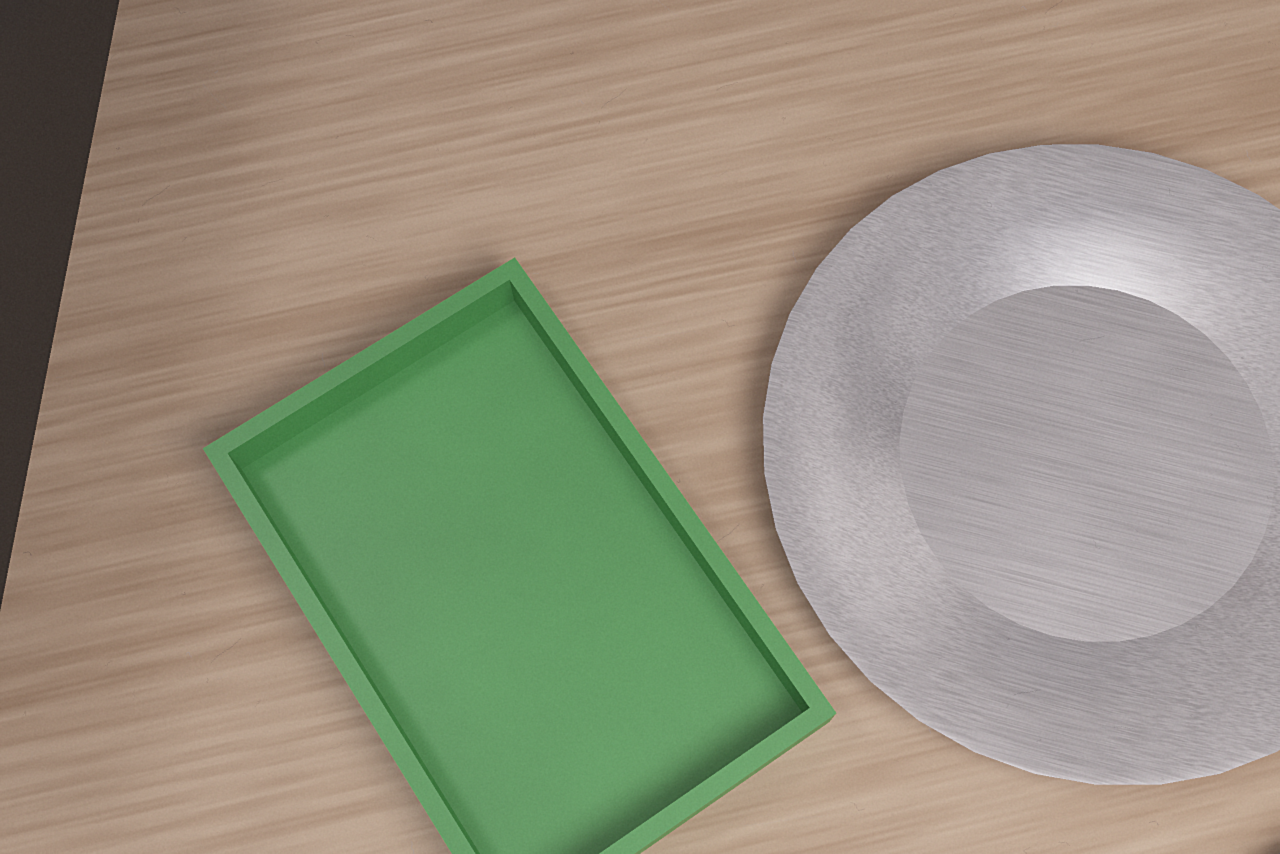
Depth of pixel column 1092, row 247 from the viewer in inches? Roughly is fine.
21
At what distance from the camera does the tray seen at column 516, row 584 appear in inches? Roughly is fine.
20
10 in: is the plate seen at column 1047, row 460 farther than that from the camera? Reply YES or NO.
YES
